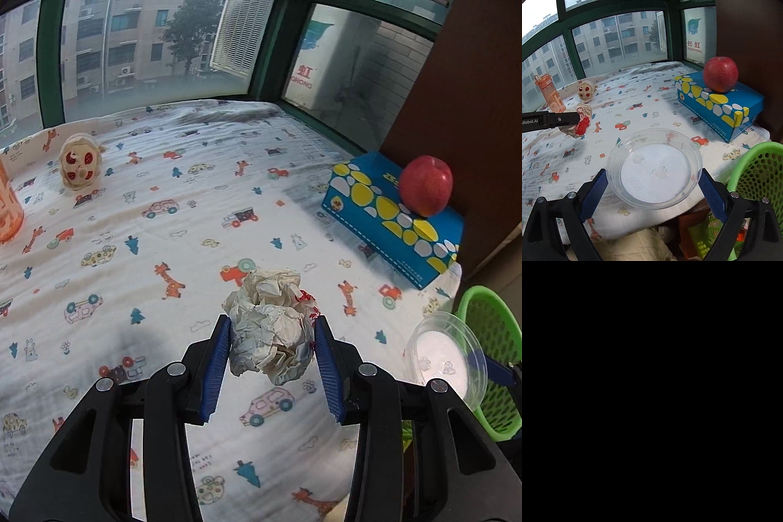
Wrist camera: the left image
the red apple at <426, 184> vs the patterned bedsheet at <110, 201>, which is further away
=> the patterned bedsheet
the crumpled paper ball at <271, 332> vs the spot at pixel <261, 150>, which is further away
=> the spot at pixel <261, 150>
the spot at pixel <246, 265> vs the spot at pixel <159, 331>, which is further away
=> the spot at pixel <246, 265>
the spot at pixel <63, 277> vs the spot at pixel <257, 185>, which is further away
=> the spot at pixel <257, 185>
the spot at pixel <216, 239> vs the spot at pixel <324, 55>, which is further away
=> the spot at pixel <324, 55>
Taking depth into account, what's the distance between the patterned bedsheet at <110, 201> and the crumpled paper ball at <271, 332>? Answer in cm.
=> 33.7 centimeters
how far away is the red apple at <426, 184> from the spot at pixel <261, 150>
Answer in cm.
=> 33.8 centimeters
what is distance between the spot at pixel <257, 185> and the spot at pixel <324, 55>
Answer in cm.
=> 74.5 centimeters
